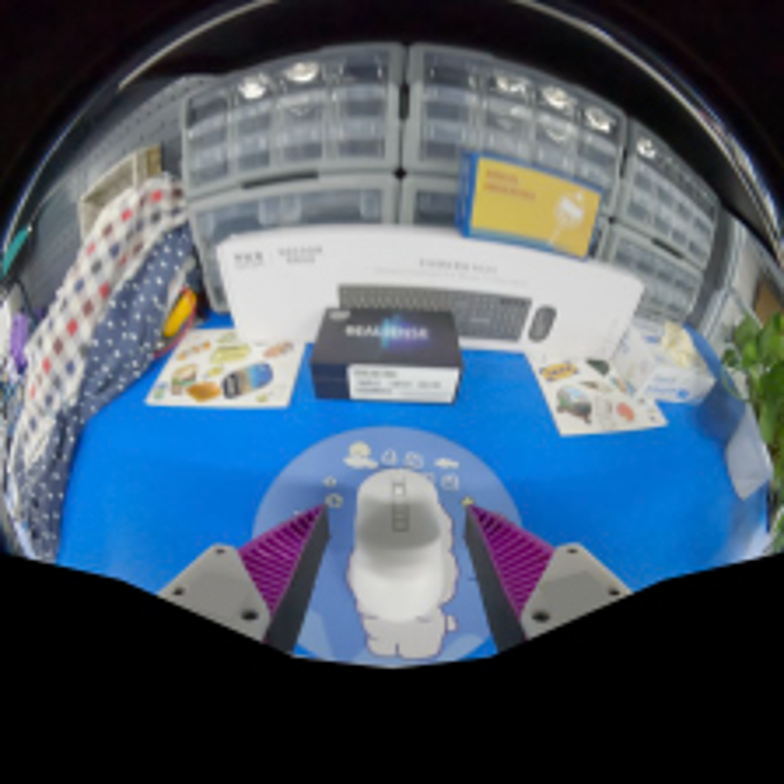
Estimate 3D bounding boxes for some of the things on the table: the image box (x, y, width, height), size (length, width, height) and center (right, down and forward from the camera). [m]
black RealSense box: [308, 308, 154, 94]; [0.140, 0.082, 0.055]; [-0.004, -0.035, 0.318] m

